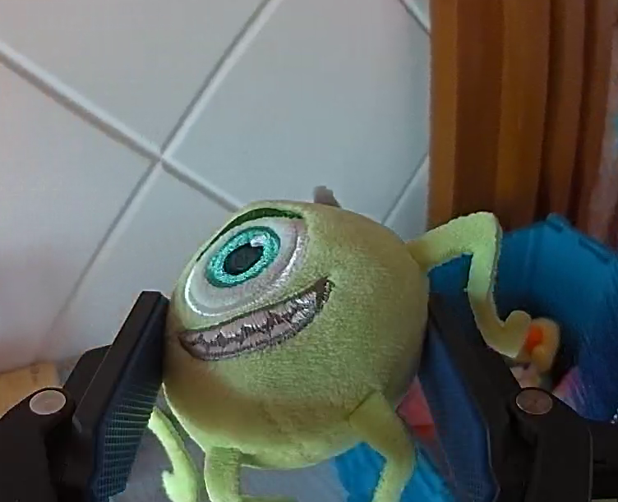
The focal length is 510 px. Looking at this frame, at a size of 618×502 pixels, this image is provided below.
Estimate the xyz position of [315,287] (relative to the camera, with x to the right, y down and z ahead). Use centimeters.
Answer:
(0.1, 0.7, 10.0)

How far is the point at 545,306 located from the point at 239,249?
73.2 cm

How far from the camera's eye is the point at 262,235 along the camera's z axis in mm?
115

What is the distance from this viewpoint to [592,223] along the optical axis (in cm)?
108.9

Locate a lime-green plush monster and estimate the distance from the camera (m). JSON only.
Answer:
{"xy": [303, 348], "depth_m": 0.093}

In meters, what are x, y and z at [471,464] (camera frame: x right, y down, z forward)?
(0.027, 0.037, 0.078)

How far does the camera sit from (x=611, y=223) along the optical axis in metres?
1.15

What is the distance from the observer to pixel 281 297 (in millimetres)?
99

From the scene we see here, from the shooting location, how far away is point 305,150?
2.475ft

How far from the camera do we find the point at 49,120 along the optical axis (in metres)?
0.54

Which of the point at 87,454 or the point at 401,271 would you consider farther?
the point at 401,271

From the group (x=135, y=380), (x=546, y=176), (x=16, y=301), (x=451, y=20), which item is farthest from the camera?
(x=546, y=176)

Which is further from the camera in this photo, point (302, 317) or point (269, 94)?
point (269, 94)

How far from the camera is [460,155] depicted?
0.78 m

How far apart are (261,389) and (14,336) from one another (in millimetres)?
664

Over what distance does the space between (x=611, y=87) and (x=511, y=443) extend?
1.18 m

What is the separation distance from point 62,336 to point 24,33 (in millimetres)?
412

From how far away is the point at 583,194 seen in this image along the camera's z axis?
101.6 cm
